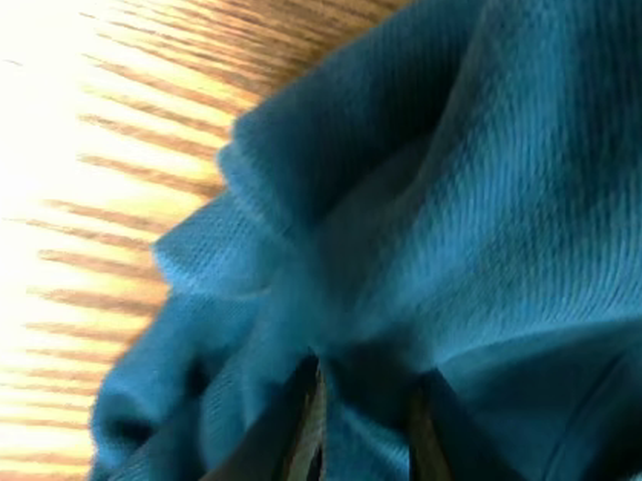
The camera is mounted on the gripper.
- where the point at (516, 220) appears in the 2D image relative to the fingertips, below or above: above
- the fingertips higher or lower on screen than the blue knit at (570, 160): lower
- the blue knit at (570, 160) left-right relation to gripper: right
